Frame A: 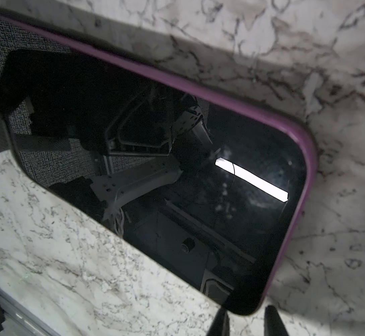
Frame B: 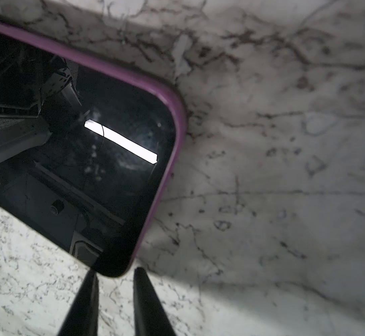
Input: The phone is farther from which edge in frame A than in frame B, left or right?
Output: left
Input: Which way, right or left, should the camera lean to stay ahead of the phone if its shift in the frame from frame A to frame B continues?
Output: left
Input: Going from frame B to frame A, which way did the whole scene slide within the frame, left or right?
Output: right
